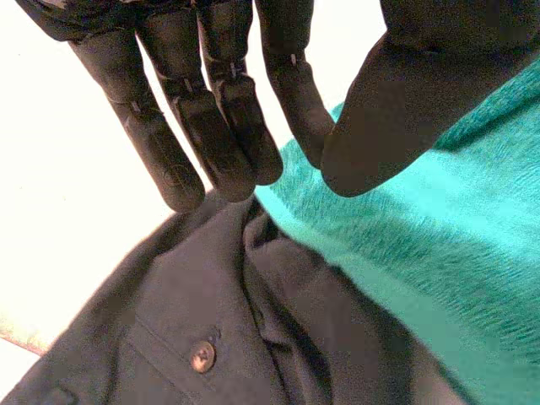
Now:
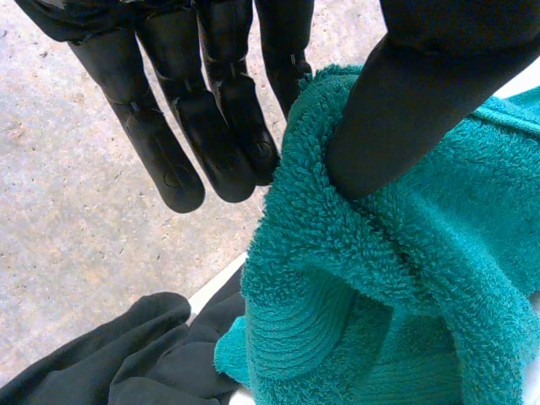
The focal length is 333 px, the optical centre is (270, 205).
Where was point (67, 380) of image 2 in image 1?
[185, 256]
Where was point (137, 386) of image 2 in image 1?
[285, 240]
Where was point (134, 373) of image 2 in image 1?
[265, 237]
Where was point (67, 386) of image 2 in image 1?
[190, 262]
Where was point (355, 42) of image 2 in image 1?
out of view
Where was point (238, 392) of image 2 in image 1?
hidden
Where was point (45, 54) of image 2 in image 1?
out of view
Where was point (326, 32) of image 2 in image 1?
out of view
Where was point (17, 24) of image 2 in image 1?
out of view
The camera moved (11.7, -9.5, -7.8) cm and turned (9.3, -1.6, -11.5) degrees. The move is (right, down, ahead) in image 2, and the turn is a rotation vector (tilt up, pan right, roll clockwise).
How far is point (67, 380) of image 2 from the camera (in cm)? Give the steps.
In image 1: (185, 256)
Lens distortion: small
Corrected for the turn = (185, 256) rotated by (-9.3, 1.6, 11.5) degrees = (178, 294)
Disparity in x = 178 - 67 = 111 px
Pixels from centre = 178 - 270 = -92 px
Depth = (focal length * move right - pixels from centre * move ahead) / disparity = (333 * 11.7 - (-92) * (-7.8)) / 111 = (3896.1 - 717.6) / 111 = 3178.5 / 111 = 28.6 cm
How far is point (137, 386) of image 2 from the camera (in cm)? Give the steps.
In image 1: (285, 240)
Lens distortion: small
Corrected for the turn = (285, 240) rotated by (-9.3, 1.6, 11.5) degrees = (282, 299)
Disparity in x = 282 - 137 = 145 px
Pixels from centre = 282 - 270 = 12 px
Depth = (focal length * move right - pixels from centre * move ahead) / disparity = (333 * 11.7 - 12 * (-7.8)) / 145 = (3896.1 - (-93.6)) / 145 = 3989.7 / 145 = 27.5 cm
